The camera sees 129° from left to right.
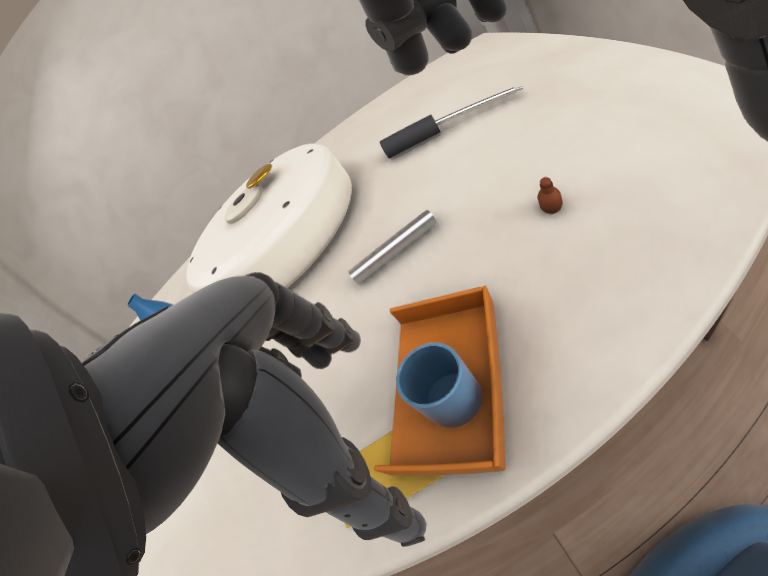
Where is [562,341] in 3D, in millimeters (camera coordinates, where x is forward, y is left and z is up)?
(245, -142, -43)

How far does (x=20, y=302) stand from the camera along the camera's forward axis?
1624 mm

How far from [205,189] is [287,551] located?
2.399m

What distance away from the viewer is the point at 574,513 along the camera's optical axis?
63.5cm

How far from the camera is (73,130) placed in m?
1.437

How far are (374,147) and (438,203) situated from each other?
0.907 feet

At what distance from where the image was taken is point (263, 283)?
12.4 cm

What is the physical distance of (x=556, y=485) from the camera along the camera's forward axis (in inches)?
27.78

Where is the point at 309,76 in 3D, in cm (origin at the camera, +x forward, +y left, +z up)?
(195.0, 49.9, 141.6)

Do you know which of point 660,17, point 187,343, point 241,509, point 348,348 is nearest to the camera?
point 187,343

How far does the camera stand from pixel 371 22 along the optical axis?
0.305 feet

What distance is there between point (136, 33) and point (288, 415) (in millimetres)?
2534

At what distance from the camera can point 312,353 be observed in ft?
0.673

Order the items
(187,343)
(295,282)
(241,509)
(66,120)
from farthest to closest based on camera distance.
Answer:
(66,120) → (295,282) → (241,509) → (187,343)

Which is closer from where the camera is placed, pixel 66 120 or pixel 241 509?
pixel 241 509

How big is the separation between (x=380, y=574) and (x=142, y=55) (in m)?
2.569

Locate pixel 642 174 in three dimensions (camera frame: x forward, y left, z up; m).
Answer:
(0.280, -0.278, 0.122)

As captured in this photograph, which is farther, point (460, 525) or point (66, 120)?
point (66, 120)

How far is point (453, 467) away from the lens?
20.5cm

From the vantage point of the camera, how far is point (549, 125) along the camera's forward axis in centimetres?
40.2

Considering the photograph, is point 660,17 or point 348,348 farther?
point 660,17

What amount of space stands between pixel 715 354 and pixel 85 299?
3.738 m

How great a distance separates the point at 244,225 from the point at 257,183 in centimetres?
8.6
